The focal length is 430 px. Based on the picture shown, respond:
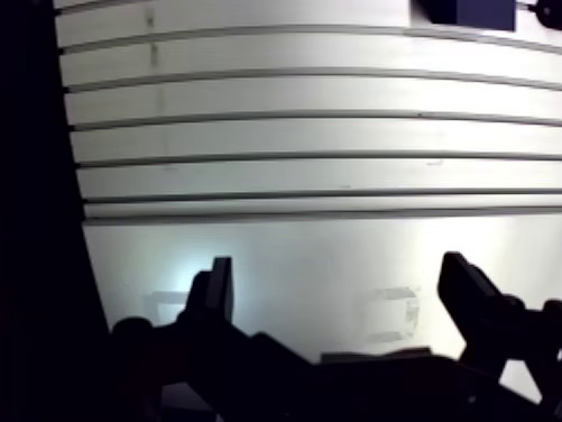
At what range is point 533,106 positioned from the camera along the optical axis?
488 mm

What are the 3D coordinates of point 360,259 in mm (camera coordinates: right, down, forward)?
(105, 64, 562)

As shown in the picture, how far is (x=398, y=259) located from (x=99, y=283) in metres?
0.417

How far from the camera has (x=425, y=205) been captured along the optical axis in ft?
1.784

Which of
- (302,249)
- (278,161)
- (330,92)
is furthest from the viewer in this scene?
(302,249)

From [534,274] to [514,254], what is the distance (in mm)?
62

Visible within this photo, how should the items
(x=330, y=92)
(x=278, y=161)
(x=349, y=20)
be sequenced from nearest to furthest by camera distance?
(x=349, y=20)
(x=330, y=92)
(x=278, y=161)

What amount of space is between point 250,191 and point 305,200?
0.069 m

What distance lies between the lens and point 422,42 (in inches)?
18.07

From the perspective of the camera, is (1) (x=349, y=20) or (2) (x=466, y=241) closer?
(1) (x=349, y=20)

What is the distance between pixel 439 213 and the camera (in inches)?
21.38

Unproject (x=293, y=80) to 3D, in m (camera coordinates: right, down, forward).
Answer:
(0.015, -0.149, 0.476)

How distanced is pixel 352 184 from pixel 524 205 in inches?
10.31

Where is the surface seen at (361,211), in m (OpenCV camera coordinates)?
(0.103, 0.001, 0.544)

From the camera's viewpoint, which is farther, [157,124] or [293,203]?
[293,203]

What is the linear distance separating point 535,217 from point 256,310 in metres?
0.425

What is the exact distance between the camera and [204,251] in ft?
1.818

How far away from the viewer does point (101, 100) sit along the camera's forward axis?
478 mm

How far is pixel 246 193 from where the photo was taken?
1.752 ft

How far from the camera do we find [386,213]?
1.782 ft

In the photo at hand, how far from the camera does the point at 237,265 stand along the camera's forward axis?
560mm

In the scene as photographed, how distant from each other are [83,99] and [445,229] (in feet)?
1.624

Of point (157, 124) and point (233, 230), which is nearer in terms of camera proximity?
point (157, 124)
